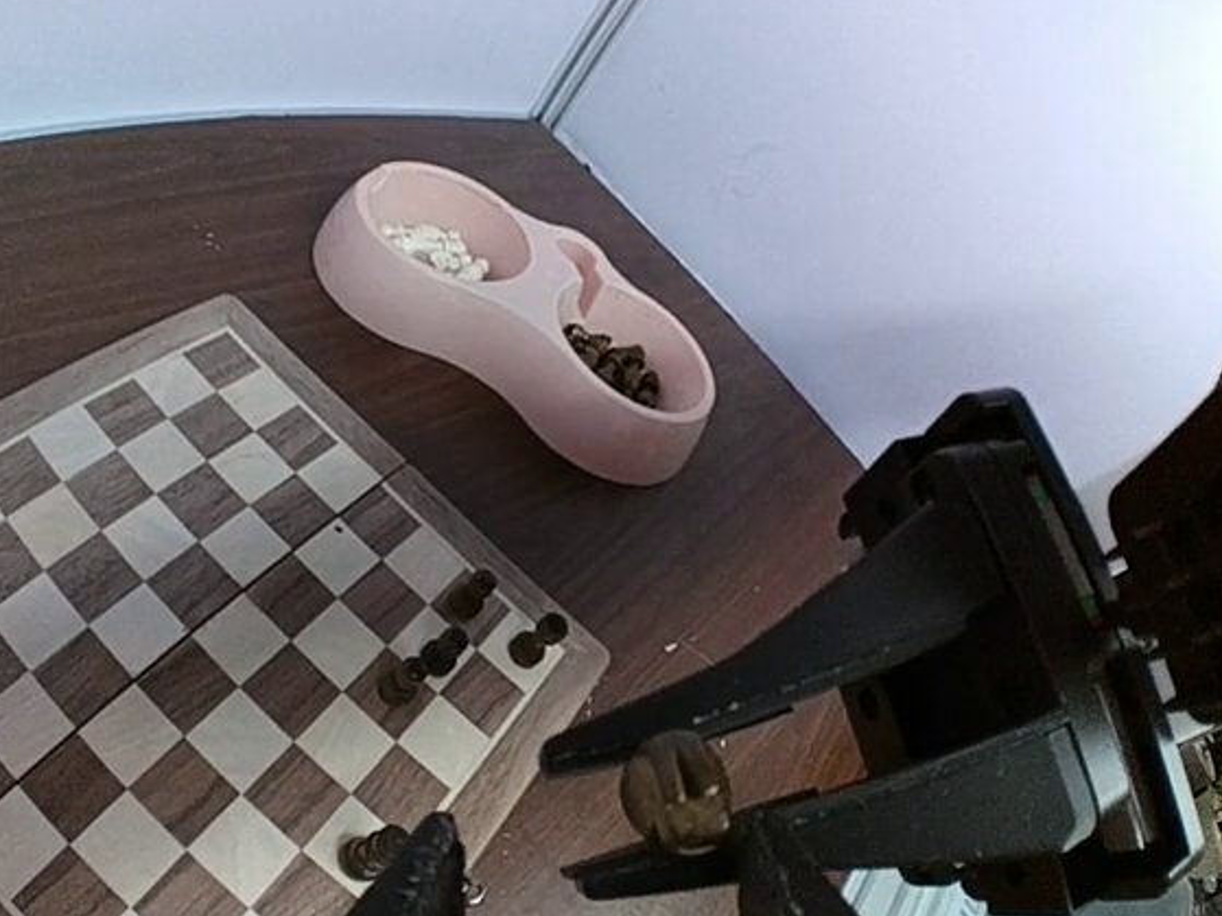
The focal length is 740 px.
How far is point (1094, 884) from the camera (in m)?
0.100
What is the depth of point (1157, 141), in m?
0.482
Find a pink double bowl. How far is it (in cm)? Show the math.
Pixel: (512, 337)
Edge pixels: (343, 194), (703, 431)
Size in the image = √((703 − 343)² + (431 − 194)²) = 431 px
Actual size ≈ 28.7 cm
Distance from the camera = focal length × actual size ÷ size in the image = 740 × 28.7 ÷ 431 = 49.3 cm
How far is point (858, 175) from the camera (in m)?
0.669
